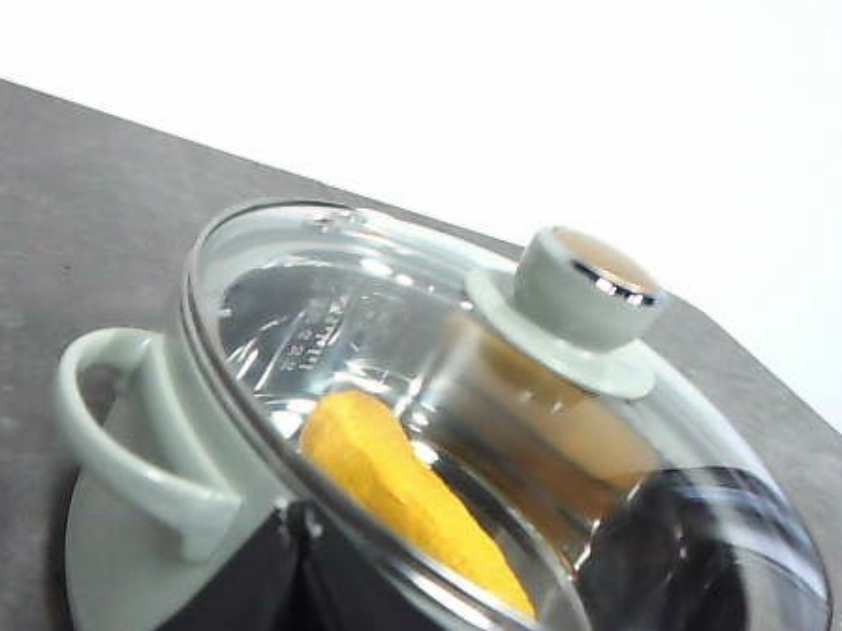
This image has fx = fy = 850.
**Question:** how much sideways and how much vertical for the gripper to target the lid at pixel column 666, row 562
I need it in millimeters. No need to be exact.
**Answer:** right by 148 millimeters, down by 125 millimeters

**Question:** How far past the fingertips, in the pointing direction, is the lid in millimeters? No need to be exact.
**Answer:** 178 millimeters

